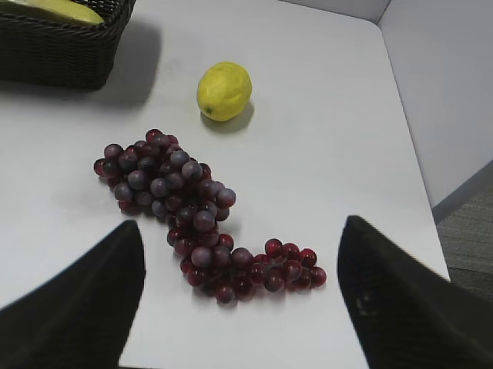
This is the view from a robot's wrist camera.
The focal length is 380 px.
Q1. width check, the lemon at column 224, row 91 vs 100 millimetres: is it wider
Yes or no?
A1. No

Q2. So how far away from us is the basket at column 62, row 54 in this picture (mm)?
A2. 380 millimetres

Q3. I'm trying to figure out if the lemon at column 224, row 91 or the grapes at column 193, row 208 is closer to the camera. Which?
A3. The grapes

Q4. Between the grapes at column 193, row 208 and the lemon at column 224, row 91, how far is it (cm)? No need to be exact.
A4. 14 centimetres

